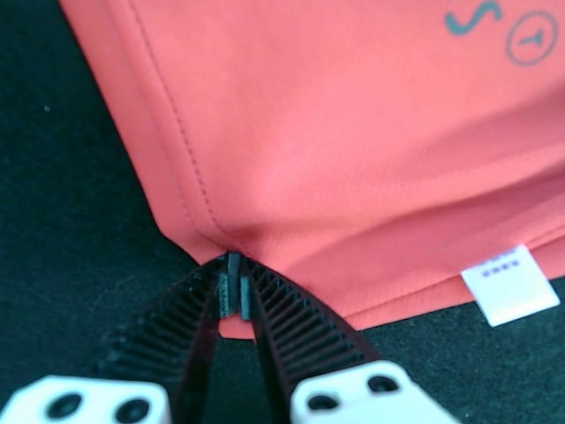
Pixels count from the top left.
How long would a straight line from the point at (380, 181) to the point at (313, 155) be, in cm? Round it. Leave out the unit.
2

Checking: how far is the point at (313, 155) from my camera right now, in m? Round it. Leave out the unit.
0.12

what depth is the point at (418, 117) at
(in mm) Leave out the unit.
119

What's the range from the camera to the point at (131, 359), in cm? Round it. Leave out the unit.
8

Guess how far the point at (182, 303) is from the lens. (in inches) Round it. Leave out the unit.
4

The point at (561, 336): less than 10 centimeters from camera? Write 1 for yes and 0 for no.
0

